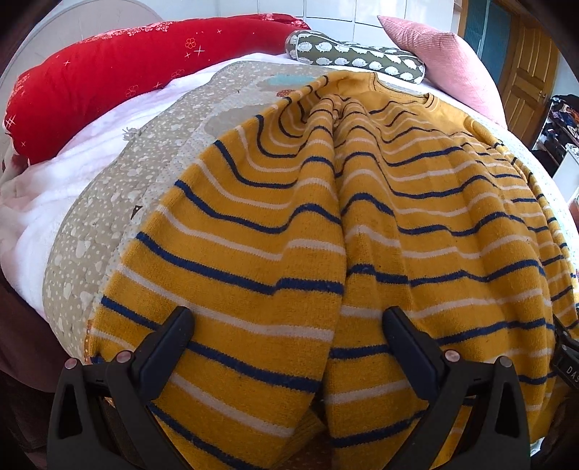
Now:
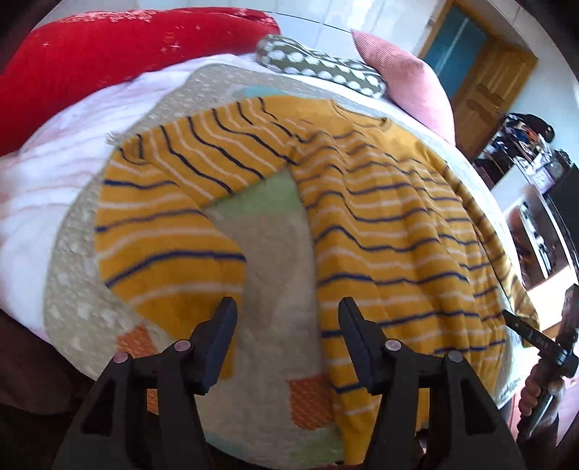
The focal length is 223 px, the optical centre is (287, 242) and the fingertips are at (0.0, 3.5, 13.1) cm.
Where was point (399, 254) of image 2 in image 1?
[457, 238]
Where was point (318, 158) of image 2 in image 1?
[346, 123]
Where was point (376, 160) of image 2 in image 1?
[419, 126]
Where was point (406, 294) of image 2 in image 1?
[469, 295]
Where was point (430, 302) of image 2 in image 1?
[501, 307]
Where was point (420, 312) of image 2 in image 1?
[486, 324]
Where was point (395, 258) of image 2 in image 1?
[451, 243]
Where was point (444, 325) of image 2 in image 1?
[518, 343]
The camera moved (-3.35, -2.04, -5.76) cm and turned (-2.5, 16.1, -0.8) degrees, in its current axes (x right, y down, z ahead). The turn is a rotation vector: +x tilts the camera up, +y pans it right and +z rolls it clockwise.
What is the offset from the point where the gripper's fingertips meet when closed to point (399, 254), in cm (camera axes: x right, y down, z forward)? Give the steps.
In image 1: (457, 238)
Lens distortion: too large to triangulate
Depth: about 21.1 cm
Right of the camera: about 11.7 cm
Down from the camera: about 1.2 cm
From the fingertips = (right, down, depth) - fingertips = (11.7, 1.2, 21.1) - (0.0, 3.5, 13.1) = (11.7, -2.3, 8.0) cm
Between the fingers? no
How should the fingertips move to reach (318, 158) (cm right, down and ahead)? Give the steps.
In image 1: (346, 123)
Lens distortion: too large to triangulate
Depth: about 24.2 cm
Right of the camera: about 3.6 cm
Down from the camera: about -9.8 cm
From the fingertips = (right, down, depth) - fingertips = (3.6, -9.8, 24.2) - (0.0, 3.5, 13.1) = (3.6, -13.3, 11.1) cm
Between the fingers? no
